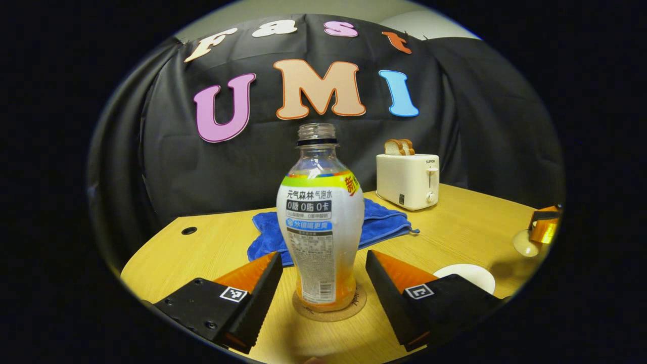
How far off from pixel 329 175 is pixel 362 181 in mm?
534

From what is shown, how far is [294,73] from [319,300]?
2.309 ft

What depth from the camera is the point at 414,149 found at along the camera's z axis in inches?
24.50

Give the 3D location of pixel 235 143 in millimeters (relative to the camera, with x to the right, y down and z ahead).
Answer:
(-301, -168, 485)

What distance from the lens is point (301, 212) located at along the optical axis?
0.089 m

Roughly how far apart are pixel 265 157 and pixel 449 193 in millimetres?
676

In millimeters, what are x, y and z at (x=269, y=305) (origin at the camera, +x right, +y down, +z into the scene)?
(-38, 97, 81)

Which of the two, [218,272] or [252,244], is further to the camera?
[252,244]

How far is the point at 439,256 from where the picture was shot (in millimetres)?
180

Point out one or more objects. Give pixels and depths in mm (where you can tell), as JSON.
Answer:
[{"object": "bottle", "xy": [320, 222], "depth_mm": 87}, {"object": "round cork coaster", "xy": [330, 315]}]

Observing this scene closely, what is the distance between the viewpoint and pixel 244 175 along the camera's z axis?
517mm

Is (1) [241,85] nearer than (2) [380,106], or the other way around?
(1) [241,85]

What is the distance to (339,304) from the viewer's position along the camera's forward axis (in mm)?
109

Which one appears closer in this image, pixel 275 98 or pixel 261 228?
pixel 261 228

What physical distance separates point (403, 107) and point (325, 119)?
0.377 metres

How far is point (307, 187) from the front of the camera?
0.091 meters

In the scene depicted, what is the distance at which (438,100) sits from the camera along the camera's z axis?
58.6 centimetres

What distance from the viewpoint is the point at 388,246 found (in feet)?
0.786
